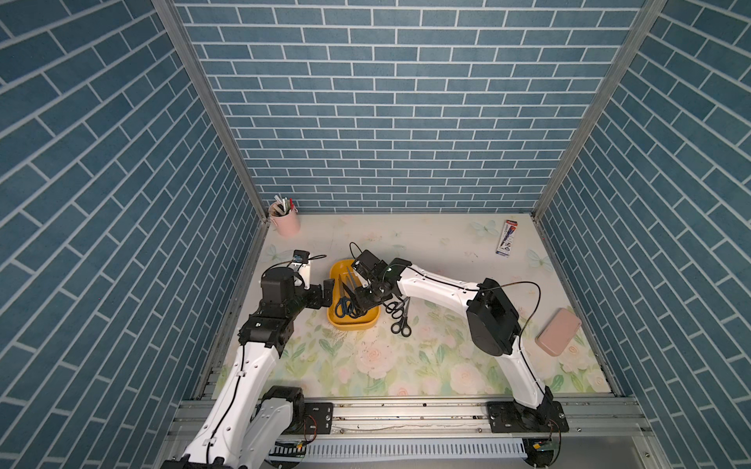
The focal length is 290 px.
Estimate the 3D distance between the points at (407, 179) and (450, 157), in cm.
18.4
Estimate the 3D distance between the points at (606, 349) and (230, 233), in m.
1.30
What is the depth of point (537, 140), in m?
1.01
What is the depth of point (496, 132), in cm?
97.9
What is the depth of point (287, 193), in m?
1.19
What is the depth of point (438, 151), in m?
1.04
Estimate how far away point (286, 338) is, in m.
0.57
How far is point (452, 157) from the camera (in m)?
1.06
